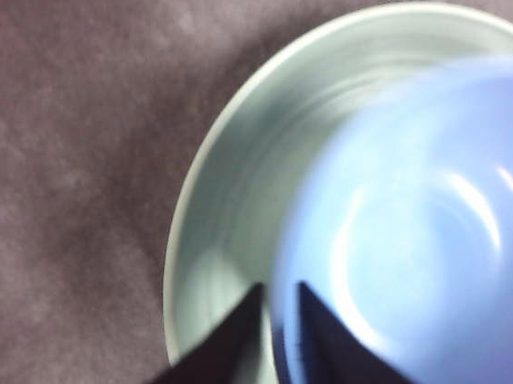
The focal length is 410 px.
left shift needed to align gripper with the bowl at (440, 250)? Yes or no?
no
am I lined up on the plate at (240, 185) to within 1 centimetre
Yes or no?
no
How much farther forward along the gripper's pointing direction is the plate at (240, 185) than the fingertips, in centimetres? A rough figure will do.
4 centimetres
